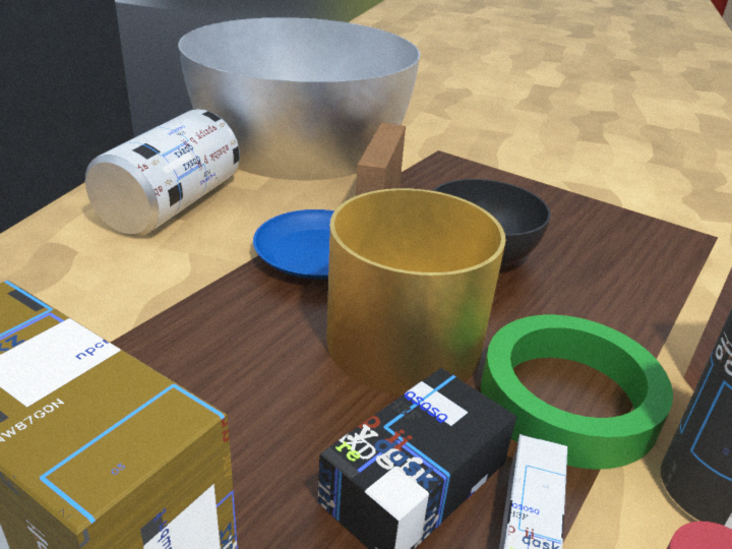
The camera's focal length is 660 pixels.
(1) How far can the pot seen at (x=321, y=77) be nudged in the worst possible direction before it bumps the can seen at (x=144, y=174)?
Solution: Roughly 10 mm.
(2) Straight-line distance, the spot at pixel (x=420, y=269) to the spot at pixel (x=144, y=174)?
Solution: Roughly 210 mm.
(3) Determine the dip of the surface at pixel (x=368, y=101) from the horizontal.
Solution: Roughly 83°.
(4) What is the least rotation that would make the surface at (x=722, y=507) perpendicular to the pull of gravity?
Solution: Roughly 90°.
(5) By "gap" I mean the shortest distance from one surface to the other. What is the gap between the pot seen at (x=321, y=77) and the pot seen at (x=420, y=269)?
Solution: Roughly 172 mm.
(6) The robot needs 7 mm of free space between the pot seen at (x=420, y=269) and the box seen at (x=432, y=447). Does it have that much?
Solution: Yes.
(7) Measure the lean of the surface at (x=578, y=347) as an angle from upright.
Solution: Roughly 0°.
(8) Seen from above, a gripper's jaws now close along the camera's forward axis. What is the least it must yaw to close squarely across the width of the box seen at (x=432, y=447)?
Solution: Roughly 46°.
